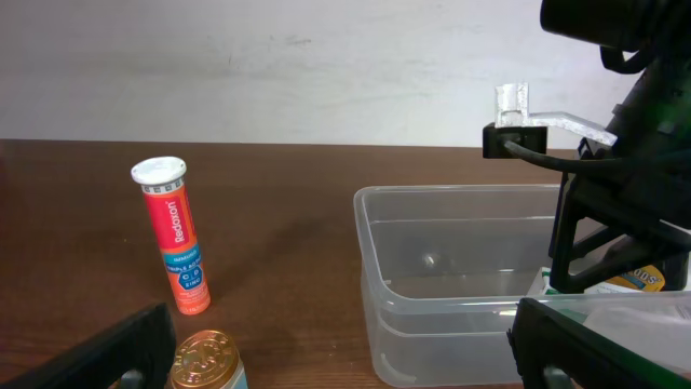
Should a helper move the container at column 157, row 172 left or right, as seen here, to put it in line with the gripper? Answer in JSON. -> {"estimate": "right"}
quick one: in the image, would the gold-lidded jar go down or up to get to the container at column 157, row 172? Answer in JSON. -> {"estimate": "up"}
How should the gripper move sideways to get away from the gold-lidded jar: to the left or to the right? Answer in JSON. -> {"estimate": "right"}
